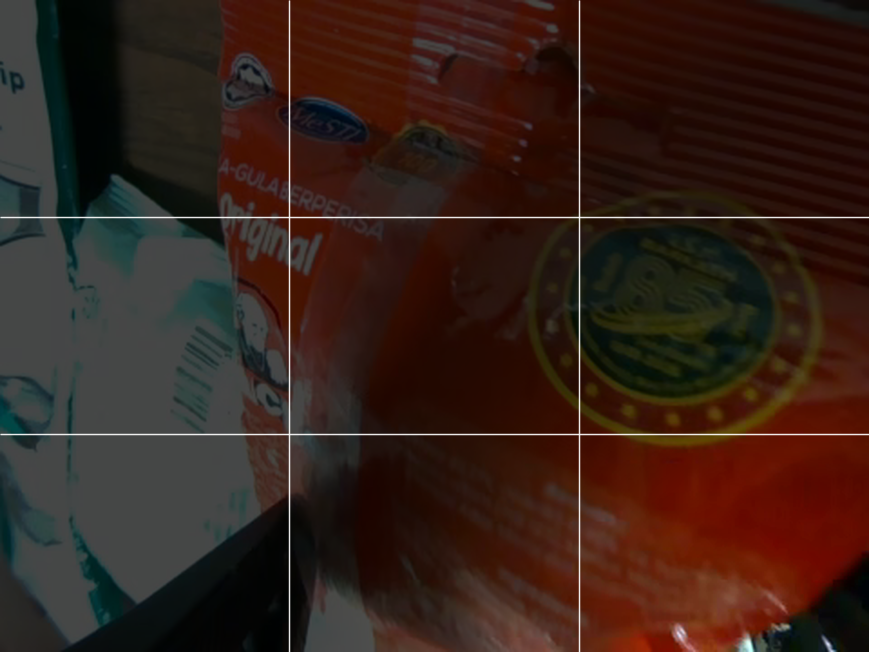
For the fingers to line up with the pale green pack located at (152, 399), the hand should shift 82 millimeters left.
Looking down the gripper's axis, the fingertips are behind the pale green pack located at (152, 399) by 43 millimeters.
